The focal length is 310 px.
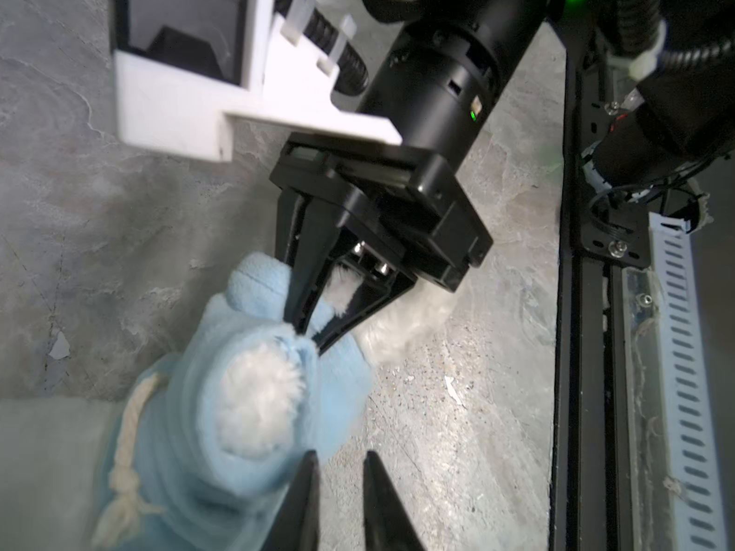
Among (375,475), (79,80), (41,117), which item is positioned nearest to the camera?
(375,475)

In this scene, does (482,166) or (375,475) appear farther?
(482,166)

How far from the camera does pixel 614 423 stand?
10.82 inches

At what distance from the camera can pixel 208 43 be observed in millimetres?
81

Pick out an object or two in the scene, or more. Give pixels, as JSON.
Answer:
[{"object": "light blue fleece hoodie", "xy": [198, 383]}]

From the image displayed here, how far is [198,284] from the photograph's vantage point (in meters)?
0.26

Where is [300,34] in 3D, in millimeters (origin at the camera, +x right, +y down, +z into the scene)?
(-23, -77, 107)

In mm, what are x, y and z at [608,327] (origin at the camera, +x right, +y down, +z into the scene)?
(220, 45, 309)

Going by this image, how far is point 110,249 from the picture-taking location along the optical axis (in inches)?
10.22

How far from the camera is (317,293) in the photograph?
13.5cm

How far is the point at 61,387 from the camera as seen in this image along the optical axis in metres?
0.22

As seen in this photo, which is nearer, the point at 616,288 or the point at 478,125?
the point at 478,125

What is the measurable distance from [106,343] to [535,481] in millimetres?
352

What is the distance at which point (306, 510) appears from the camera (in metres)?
0.07

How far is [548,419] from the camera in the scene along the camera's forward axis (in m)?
0.27

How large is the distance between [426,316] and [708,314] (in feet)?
1.08

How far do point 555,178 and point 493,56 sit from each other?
27.4 centimetres

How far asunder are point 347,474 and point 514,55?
25.5 cm
